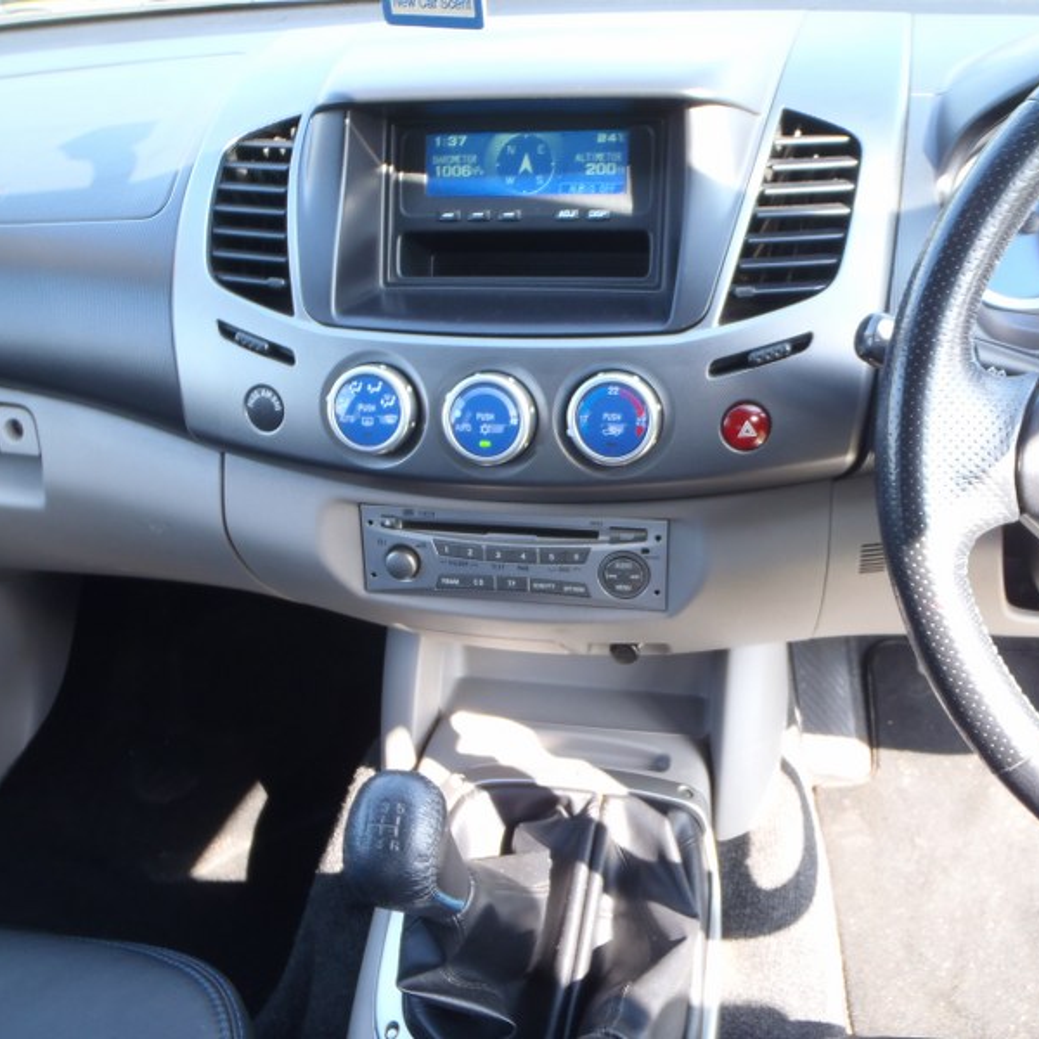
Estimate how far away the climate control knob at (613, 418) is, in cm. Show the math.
Edges: (565, 418), (662, 418)
Actual size ~ 5.1 cm
Size in the image = 662 - 565 = 97 px
Focal length ~ 1120 px
Depth = focal length * actual size / size in the image = 1120 * 5.1 / 97 = 58.9 cm
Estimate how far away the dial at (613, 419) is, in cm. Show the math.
Edges: (565, 419), (661, 419)
Actual size ~ 5.1 cm
Size in the image = 661 - 565 = 96 px
Depth = focal length * actual size / size in the image = 1120 * 5.1 / 96 = 59.5 cm
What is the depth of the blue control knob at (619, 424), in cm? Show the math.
Edges: (565, 418), (662, 418)
Actual size ~ 5.1 cm
Size in the image = 662 - 565 = 97 px
Depth = focal length * actual size / size in the image = 1120 * 5.1 / 97 = 58.9 cm
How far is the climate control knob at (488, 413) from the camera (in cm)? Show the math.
Edges: (441, 417), (536, 417)
Actual size ~ 5.1 cm
Size in the image = 536 - 441 = 95 px
Depth = focal length * actual size / size in the image = 1120 * 5.1 / 95 = 60.1 cm
